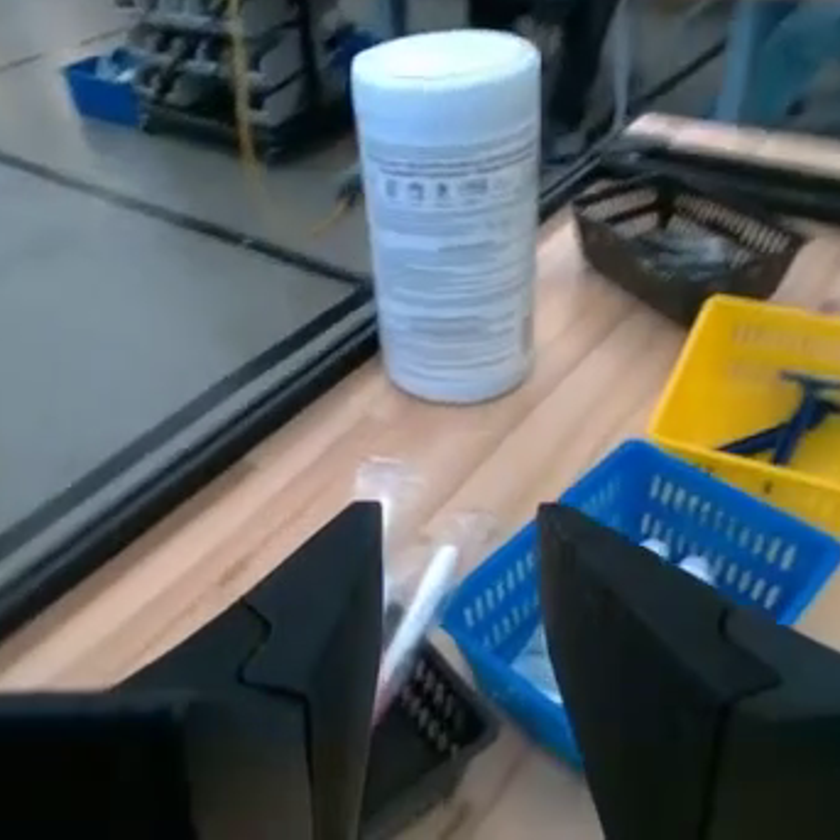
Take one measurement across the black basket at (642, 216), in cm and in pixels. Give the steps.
True size ≈ 16.8 cm
Opposite edges: (591, 192), (769, 295)
Size in the image = √((769 − 591)² + (295 − 192)²) = 206 px
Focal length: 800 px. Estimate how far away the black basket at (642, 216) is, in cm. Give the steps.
Depth = focal length × true size / size in the image = 800 × 16.8 / 206 = 65.2 cm
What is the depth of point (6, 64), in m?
4.120
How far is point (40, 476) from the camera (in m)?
1.760
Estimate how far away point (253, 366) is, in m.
2.017
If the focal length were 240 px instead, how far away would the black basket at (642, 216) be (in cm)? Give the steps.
Depth = focal length × true size / size in the image = 240 × 16.8 / 206 = 19.6 cm
